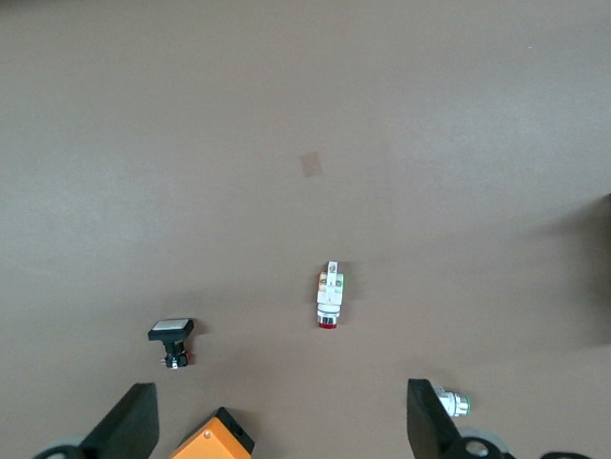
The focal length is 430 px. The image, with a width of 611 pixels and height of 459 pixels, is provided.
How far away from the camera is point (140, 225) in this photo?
1.853 feet

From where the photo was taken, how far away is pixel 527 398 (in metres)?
0.541

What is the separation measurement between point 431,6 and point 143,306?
1.762 ft

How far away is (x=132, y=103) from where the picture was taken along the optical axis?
0.556 meters

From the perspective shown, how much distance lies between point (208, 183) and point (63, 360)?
31.8 centimetres

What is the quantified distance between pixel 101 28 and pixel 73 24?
3.7cm

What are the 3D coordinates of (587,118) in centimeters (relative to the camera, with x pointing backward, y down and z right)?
(-51.7, -13.8, 35.1)

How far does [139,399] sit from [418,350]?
0.469 metres

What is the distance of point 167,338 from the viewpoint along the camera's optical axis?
0.534m

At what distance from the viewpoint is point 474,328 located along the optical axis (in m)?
0.541

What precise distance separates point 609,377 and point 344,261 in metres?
0.370

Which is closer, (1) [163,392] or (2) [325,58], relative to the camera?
(2) [325,58]

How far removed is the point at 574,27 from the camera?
1.682 ft

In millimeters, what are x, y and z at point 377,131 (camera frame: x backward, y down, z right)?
(-536, -124, 92)

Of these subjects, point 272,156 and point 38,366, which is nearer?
point 272,156

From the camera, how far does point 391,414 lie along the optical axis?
0.555 m

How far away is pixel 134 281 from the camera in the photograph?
0.570 meters

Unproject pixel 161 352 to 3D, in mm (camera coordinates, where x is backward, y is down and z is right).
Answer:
(-573, 166, -195)

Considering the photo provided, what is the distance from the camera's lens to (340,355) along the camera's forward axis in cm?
55.6

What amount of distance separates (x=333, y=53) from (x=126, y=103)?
27.8 cm

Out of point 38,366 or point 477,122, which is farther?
point 38,366
